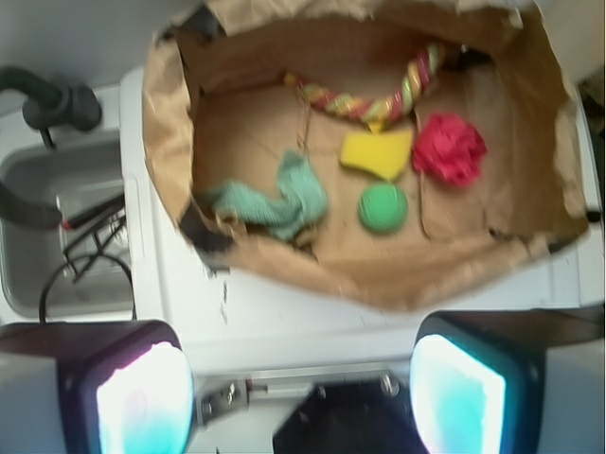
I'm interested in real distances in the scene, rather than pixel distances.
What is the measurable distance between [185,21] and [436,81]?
215 millimetres

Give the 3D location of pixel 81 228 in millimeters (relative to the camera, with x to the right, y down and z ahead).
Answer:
(-270, -4, 397)

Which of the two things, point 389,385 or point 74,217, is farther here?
point 74,217

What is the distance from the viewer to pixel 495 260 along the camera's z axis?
157mm

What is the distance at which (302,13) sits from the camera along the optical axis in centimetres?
18.3

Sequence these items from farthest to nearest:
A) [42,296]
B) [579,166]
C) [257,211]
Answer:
[42,296] > [257,211] > [579,166]

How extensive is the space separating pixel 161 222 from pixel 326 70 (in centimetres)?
21.2

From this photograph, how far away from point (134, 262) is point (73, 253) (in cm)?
15.2

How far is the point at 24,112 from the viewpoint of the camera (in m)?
0.296

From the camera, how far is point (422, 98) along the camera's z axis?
0.871ft

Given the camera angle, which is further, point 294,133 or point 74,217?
point 74,217

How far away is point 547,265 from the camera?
0.264 meters

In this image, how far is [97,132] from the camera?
33.2 centimetres

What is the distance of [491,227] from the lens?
264 mm

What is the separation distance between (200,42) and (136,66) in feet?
0.543

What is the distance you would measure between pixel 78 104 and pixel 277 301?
286 mm

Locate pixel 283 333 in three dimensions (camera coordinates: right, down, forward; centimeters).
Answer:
(-0.4, 9.4, 28.7)

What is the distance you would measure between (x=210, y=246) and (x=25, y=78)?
25.1 centimetres

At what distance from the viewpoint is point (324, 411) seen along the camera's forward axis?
0.269 m

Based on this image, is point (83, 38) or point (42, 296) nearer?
point (83, 38)

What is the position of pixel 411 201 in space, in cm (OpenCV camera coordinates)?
(11.2, -2.7, 28.2)

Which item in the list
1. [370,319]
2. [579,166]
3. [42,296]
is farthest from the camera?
[42,296]

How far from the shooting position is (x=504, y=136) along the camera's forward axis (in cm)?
25.7
